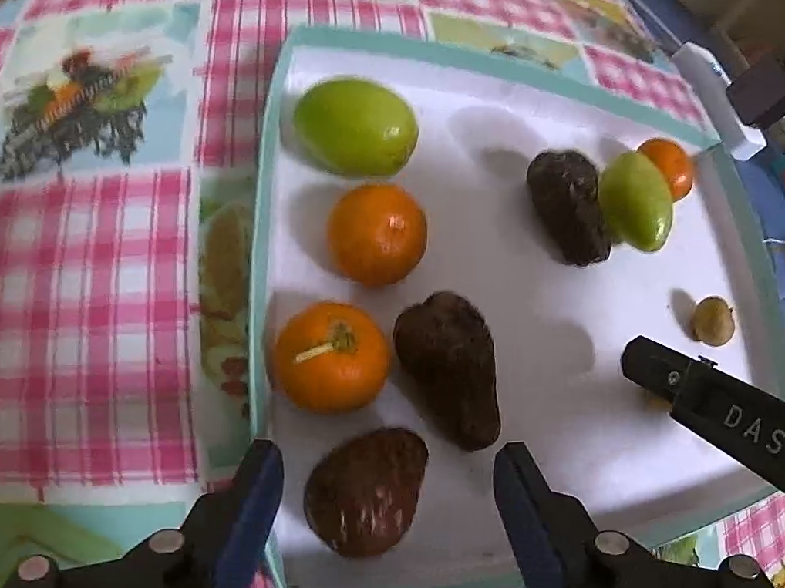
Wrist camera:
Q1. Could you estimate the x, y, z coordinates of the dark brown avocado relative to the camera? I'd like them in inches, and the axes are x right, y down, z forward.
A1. (-0.2, 1.9, 5.1)

